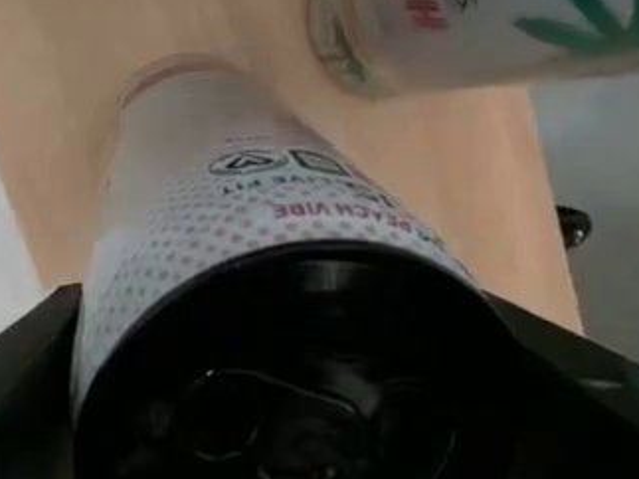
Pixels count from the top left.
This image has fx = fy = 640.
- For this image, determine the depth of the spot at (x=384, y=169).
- 0.243m
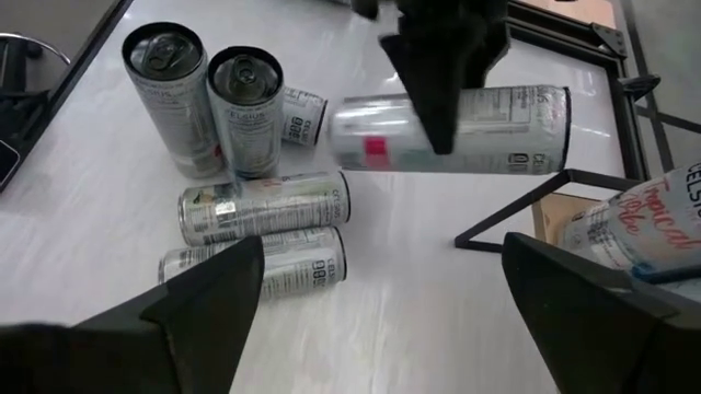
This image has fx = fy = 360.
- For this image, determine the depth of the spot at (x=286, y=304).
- 0.350m
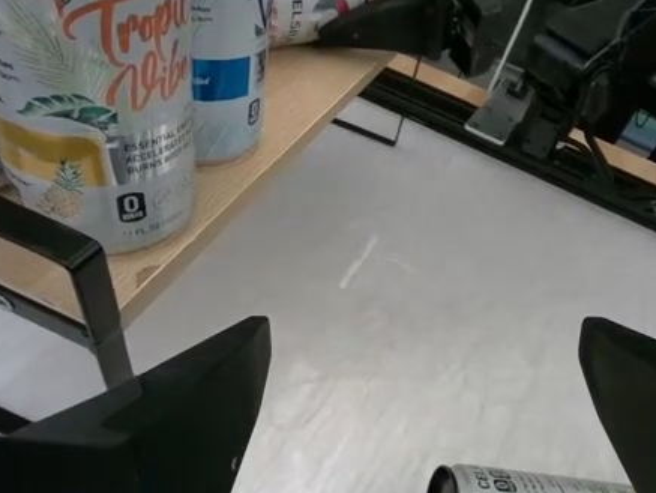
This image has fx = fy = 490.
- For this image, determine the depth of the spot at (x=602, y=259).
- 0.459m
